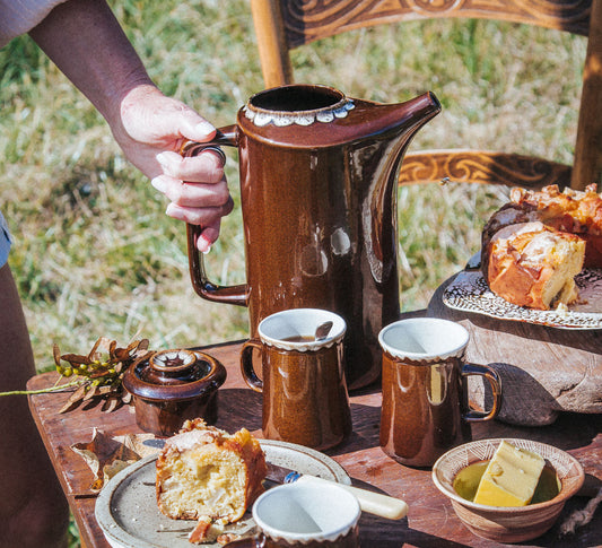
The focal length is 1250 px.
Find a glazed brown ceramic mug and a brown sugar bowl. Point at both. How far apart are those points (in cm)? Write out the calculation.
Glazed brown ceramic mug: pixel (428, 390), depth: about 107.2 cm
Brown sugar bowl: pixel (174, 389), depth: about 115.6 cm
Difference in the image plane: about 22.6 cm
Depth difference = 115.6 - 107.2 = 8.4 cm
Straight-line distance = sqrt(difference in the image plane^2 + depth difference^2) = sqrt(22.6^2 + 8.4^2) = 24.1 cm
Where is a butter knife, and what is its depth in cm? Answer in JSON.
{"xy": [360, 494], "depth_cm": 98.8}
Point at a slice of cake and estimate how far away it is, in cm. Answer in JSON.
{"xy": [209, 473], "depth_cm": 104.6}
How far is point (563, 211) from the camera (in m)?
1.29
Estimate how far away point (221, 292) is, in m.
1.28
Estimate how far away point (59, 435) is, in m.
1.21
